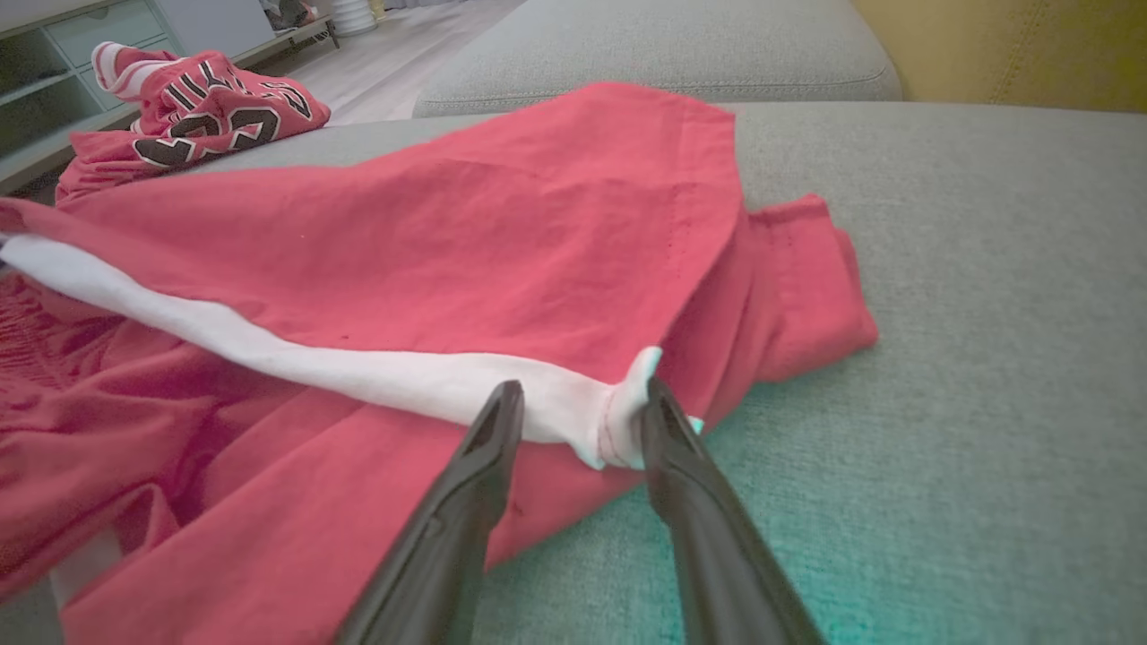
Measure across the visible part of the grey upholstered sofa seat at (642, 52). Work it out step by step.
Real span ≈ 48.2 cm
Opposite edges: (451, 59), (879, 44)
Span in the image = √((879 − 451)² + (59 − 44)²) = 428 px
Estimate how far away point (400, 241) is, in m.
0.146
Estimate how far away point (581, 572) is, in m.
0.100
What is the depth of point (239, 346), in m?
0.129
